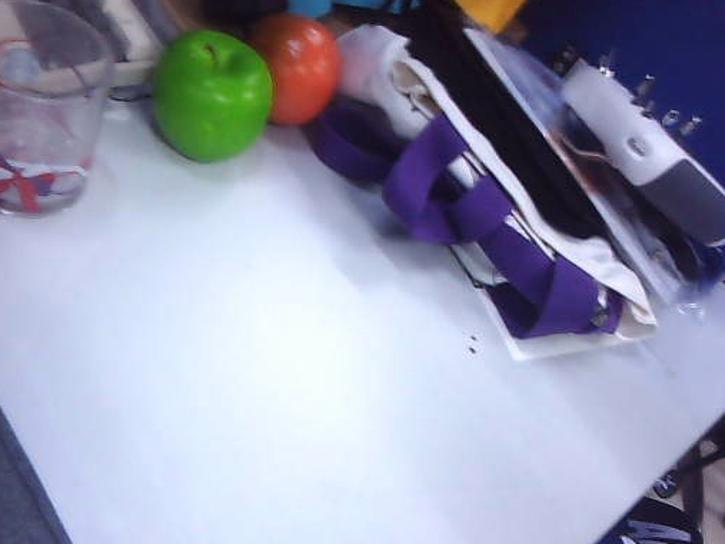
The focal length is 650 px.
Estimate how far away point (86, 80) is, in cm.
37.7
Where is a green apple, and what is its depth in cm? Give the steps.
Pixel: (213, 83)
Edge pixels: (153, 95), (272, 95)
Size in the image = 272 - 153 = 119 px
True size: about 7.8 cm
Distance = focal length * true size / size in the image = 650 * 7.8 / 119 = 42.6 cm
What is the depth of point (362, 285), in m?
0.460
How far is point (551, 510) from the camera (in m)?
0.420
